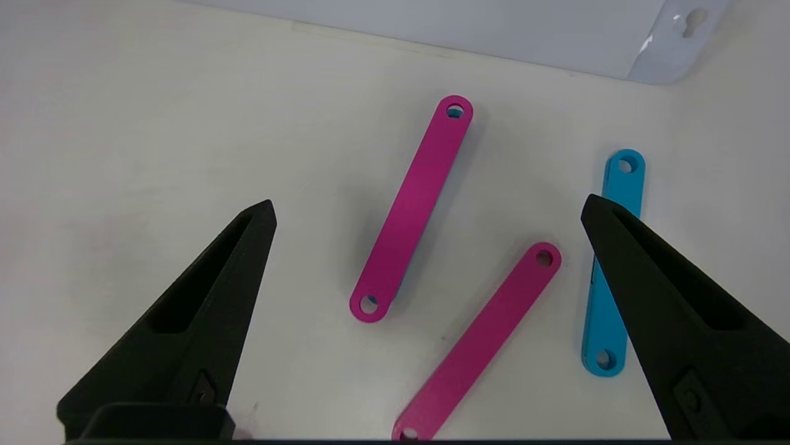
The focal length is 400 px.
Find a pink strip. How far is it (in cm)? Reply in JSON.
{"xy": [432, 405], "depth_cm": 19.6}
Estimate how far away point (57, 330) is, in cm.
22.7
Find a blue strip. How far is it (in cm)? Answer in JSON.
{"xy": [605, 342], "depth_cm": 19.5}
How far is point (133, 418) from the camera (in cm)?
6.0
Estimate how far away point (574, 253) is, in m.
0.212
